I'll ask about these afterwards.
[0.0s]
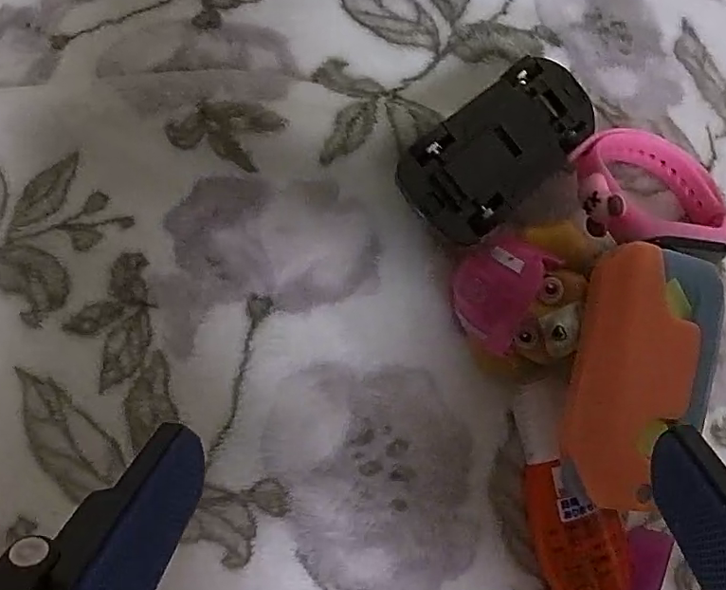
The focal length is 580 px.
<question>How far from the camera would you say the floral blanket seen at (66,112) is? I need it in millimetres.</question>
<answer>181 mm</answer>
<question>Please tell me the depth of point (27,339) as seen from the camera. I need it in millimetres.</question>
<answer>167 mm</answer>
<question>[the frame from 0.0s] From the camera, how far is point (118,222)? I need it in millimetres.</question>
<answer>178 mm</answer>
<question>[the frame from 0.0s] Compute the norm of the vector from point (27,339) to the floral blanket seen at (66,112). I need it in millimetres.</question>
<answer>79 mm</answer>
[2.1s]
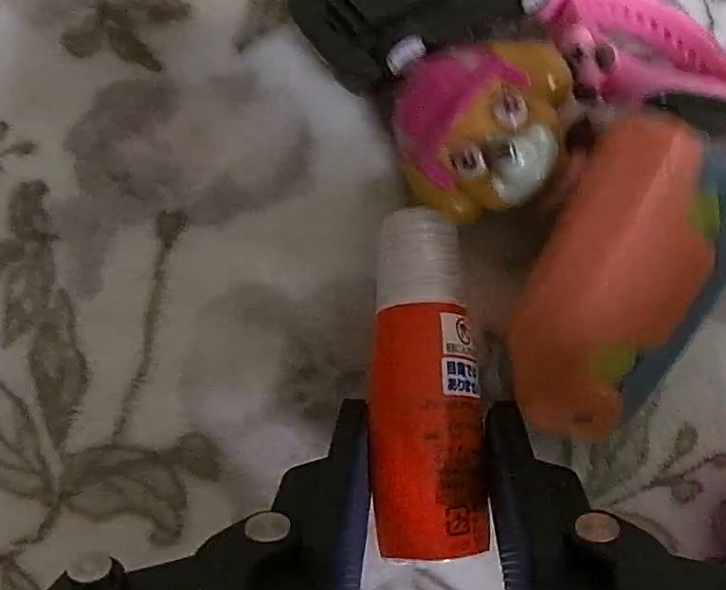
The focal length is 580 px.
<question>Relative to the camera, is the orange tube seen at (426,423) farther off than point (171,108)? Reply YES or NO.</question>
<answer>NO</answer>
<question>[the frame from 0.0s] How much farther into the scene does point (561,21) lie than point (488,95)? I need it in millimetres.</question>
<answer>34 mm</answer>
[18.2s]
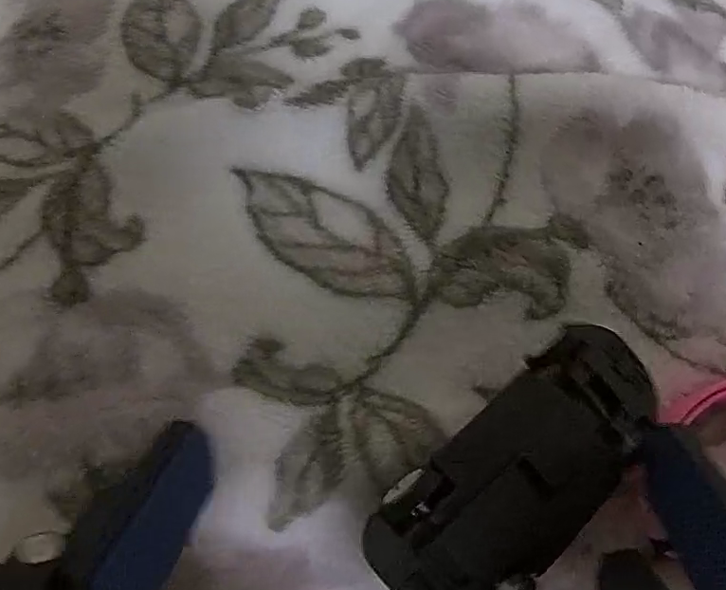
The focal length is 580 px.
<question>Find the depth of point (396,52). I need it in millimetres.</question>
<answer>167 mm</answer>
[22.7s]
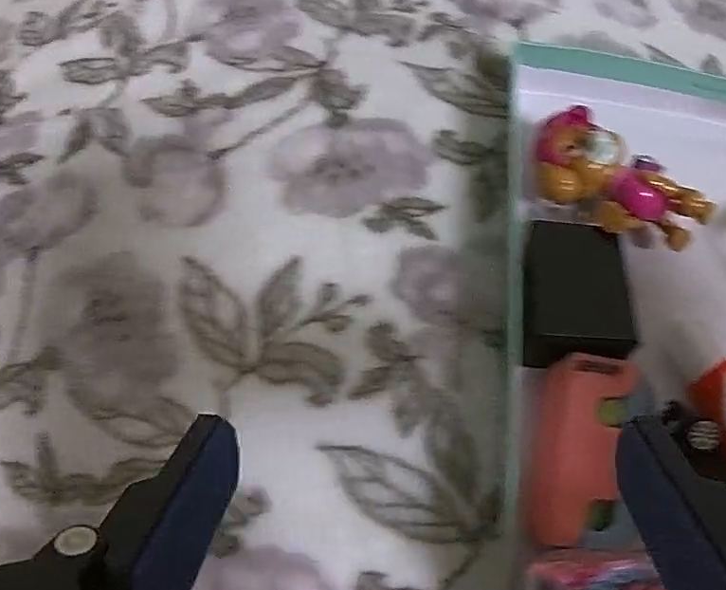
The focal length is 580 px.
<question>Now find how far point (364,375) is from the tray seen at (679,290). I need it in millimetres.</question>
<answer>139 mm</answer>
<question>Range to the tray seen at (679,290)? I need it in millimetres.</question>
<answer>226 mm</answer>
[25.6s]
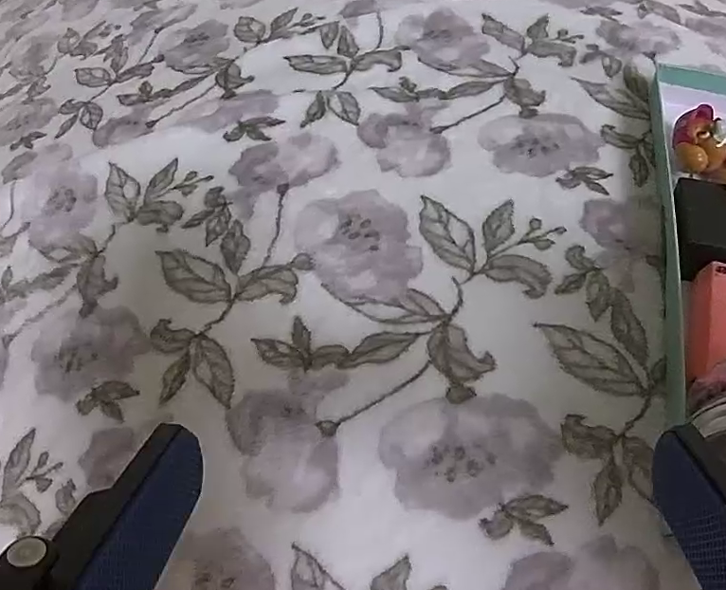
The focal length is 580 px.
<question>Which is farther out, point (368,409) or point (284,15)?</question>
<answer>point (284,15)</answer>
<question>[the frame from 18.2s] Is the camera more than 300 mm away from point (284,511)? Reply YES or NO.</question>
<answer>NO</answer>
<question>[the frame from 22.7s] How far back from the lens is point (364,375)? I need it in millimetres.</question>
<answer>221 mm</answer>
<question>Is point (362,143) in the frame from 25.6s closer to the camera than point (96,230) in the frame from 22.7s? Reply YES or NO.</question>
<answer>NO</answer>
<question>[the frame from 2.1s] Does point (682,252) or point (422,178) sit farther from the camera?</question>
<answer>point (422,178)</answer>
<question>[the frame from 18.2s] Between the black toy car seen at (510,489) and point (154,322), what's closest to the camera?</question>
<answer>the black toy car seen at (510,489)</answer>
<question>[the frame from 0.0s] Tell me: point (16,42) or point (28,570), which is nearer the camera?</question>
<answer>point (28,570)</answer>
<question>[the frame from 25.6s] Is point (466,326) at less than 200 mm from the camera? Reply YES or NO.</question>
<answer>NO</answer>
